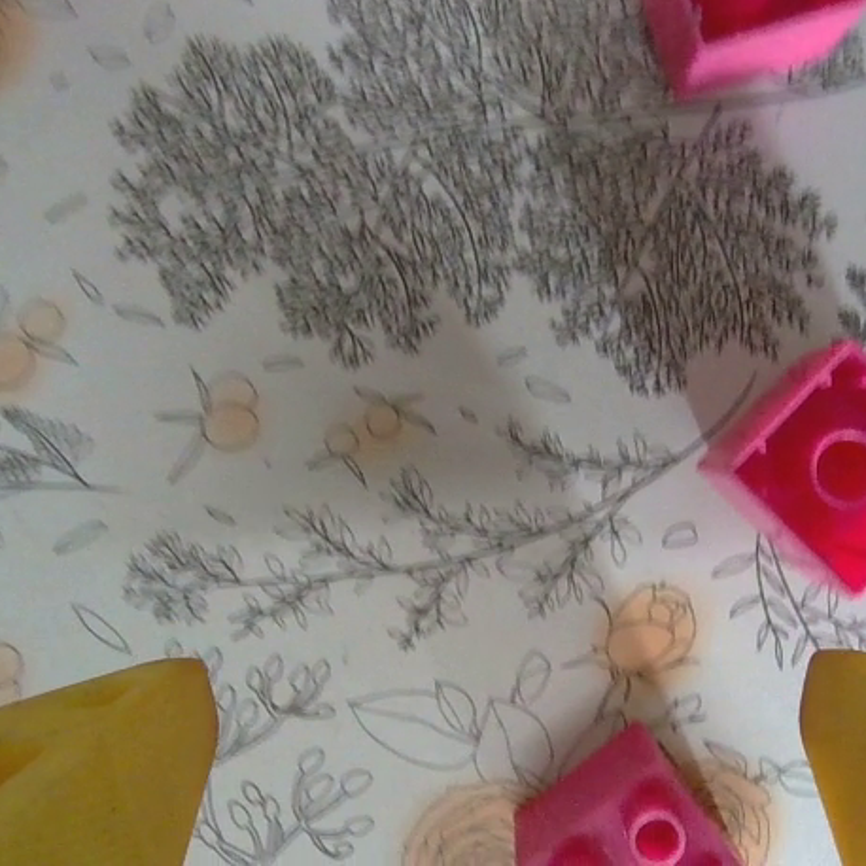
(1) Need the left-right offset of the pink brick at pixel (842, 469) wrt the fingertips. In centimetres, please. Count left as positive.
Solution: -5.8
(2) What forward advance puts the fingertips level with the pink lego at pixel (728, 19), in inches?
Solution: 3.1
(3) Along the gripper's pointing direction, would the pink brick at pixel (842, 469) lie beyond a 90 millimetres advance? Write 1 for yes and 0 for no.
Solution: 0
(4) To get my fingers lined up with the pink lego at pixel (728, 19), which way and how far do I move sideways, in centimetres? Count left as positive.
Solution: -4.0
